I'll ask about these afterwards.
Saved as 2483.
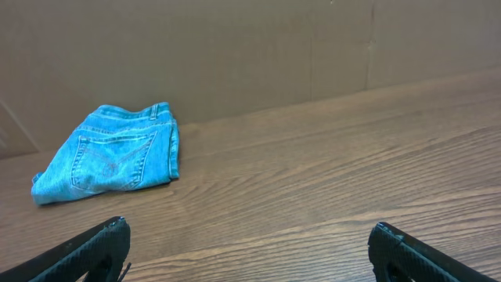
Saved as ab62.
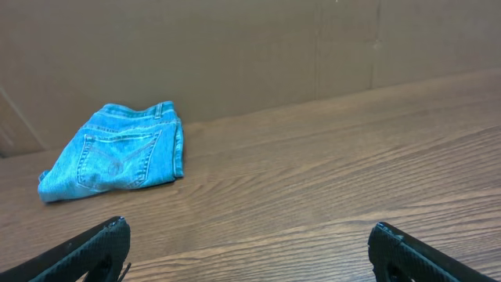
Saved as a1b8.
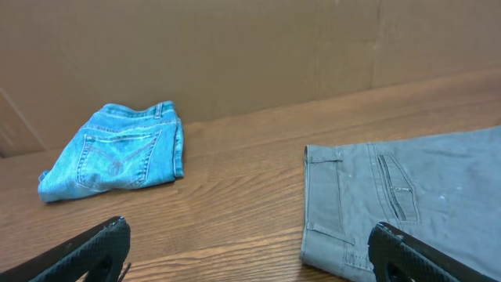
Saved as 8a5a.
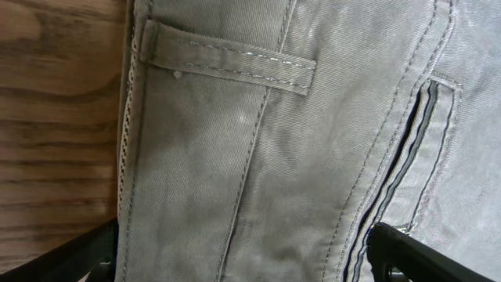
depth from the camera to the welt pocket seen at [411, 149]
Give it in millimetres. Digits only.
132
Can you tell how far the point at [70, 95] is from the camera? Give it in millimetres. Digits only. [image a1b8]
548
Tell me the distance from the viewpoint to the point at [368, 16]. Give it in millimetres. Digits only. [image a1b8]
553
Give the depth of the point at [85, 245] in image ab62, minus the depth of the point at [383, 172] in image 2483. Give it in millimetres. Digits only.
-299
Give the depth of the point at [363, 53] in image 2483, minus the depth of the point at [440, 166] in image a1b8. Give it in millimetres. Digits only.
239
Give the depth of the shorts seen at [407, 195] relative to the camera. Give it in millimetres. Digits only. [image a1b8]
323
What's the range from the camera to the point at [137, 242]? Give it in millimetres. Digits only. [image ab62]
321
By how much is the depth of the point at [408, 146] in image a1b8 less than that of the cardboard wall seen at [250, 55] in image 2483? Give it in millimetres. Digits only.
148
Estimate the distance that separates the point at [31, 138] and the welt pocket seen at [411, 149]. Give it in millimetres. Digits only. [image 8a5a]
165
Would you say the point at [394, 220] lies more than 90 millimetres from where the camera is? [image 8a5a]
Yes.
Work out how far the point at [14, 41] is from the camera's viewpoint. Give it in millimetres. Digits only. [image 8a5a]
79
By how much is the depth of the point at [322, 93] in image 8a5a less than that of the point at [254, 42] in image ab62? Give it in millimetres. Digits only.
432
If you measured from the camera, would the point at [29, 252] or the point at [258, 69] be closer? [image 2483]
point at [29, 252]
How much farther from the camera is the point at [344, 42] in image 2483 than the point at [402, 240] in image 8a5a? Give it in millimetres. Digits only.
500
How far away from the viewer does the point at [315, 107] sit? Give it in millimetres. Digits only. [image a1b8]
594
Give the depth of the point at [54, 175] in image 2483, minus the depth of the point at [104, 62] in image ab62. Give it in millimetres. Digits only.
-108
